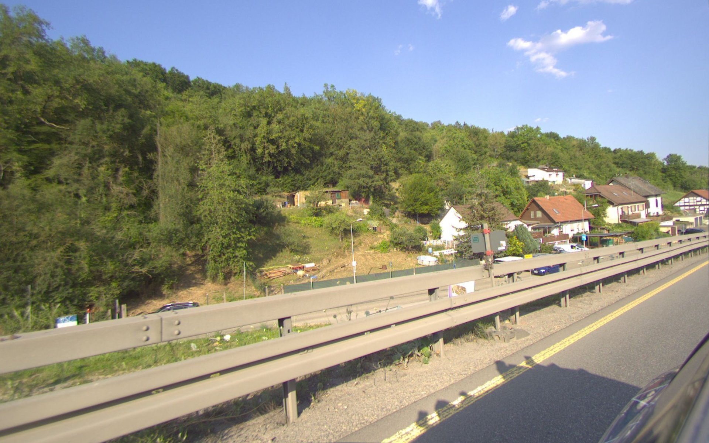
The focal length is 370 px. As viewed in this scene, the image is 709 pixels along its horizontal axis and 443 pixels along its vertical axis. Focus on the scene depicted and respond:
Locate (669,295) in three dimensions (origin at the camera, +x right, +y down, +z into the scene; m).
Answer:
(6.25, 1.47, 7.17)

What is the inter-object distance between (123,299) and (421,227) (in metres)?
39.4

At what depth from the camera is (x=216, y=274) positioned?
36819 mm

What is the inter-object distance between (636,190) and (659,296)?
89.9m

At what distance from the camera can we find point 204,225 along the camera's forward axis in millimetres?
36390

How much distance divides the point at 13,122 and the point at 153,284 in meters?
22.7

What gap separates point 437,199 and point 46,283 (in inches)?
2085

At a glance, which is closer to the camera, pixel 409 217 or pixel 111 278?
pixel 111 278

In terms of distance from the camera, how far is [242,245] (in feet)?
125

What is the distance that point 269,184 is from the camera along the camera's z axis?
6694cm

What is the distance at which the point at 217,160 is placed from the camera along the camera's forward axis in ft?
136

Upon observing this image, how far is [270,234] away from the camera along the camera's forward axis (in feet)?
163

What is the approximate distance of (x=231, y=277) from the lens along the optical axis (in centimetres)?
3817

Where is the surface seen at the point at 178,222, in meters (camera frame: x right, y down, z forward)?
(-15.80, 0.43, 33.92)

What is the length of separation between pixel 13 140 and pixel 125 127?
436 inches

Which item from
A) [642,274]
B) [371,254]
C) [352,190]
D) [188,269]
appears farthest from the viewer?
[352,190]

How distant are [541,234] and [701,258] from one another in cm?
4775

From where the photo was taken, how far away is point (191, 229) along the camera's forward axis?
117ft

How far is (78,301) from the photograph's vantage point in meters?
28.3

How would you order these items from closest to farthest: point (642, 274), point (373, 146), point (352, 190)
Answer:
point (642, 274) → point (352, 190) → point (373, 146)

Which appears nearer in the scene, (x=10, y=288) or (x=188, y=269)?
(x=10, y=288)

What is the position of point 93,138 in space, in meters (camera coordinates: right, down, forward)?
(-25.28, -7.48, 36.20)

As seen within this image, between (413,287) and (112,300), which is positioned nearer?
(112,300)
